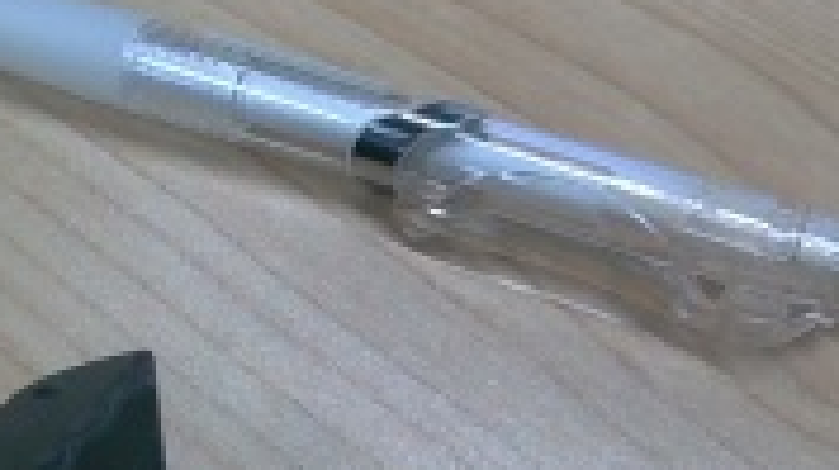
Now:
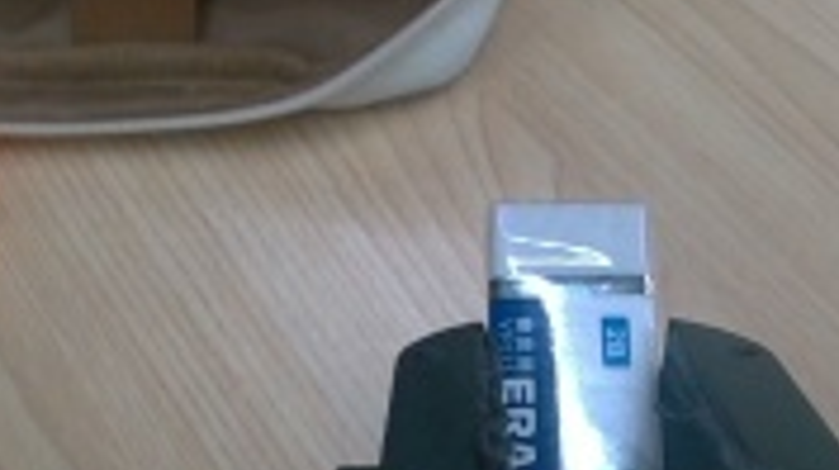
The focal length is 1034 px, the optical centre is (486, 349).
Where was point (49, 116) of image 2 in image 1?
out of view
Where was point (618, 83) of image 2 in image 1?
out of view
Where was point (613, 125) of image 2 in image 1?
out of view
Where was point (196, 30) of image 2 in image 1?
out of view
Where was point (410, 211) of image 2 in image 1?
out of view
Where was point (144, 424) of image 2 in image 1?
out of view
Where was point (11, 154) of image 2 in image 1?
out of view
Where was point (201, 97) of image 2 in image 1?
out of view
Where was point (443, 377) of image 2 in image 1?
on the gripper
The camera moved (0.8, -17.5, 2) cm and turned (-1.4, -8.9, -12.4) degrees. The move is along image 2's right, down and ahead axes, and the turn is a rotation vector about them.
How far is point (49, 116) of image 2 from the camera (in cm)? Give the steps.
In image 1: out of view, so can't triangulate
Estimated depth ≈ 19.7 cm
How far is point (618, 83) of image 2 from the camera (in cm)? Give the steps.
In image 1: out of view, so can't triangulate
Estimated depth ≈ 20.9 cm
